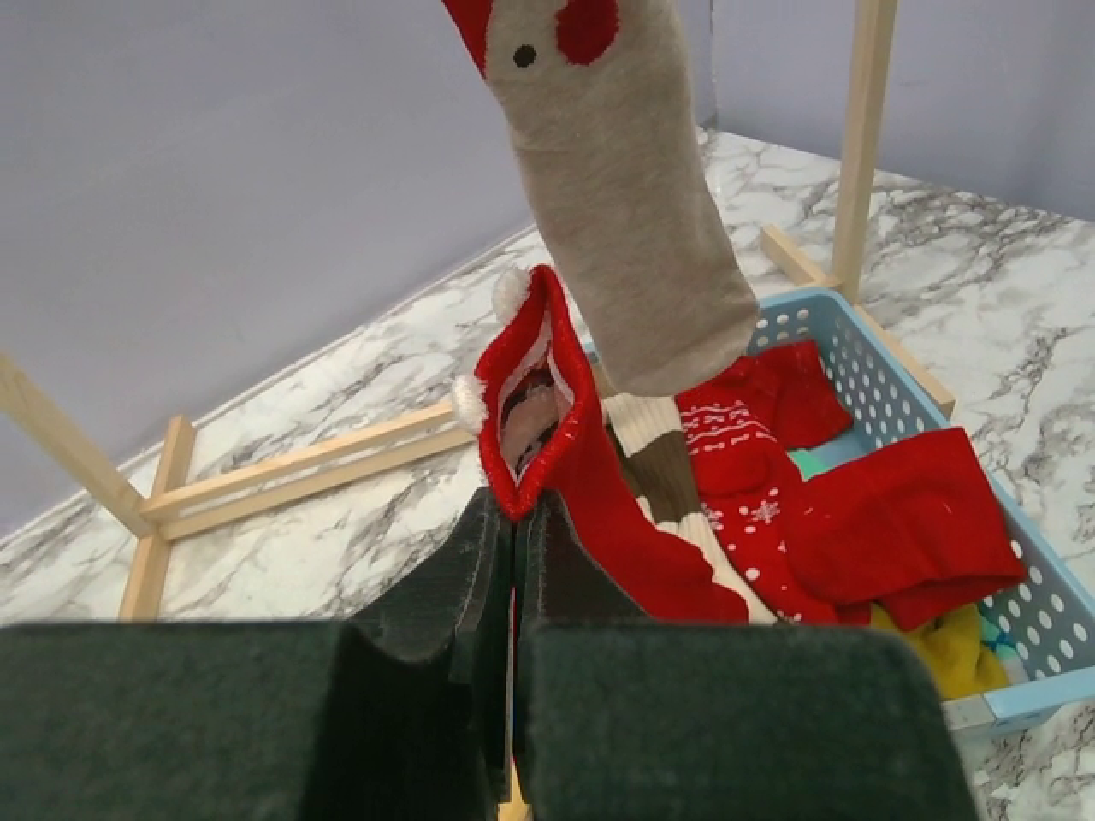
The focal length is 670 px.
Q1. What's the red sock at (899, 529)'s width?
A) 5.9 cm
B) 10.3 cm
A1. B)

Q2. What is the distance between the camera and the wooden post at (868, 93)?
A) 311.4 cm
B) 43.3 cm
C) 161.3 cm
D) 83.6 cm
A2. B)

